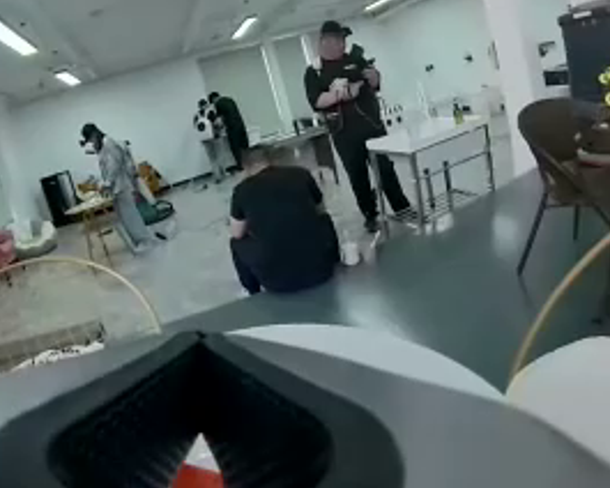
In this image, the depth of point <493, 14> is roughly 2.045 m.
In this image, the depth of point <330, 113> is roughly 2.481 m.
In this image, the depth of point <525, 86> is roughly 2.125 m.
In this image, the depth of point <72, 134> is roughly 3.892 m.
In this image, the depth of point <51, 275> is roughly 3.078 m.
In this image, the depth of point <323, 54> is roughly 2.255 m.
